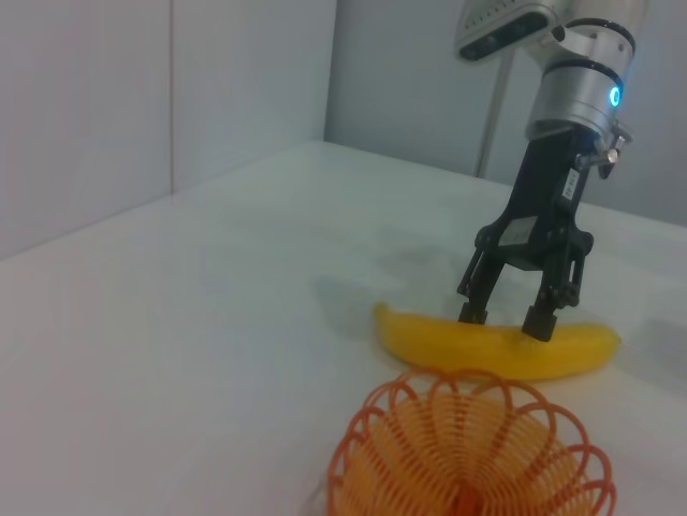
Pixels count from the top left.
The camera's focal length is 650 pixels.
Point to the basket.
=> [467, 463]
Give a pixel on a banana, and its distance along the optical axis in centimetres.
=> [429, 334], 45.1 cm
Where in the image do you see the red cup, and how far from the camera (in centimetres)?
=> can't see any red cup
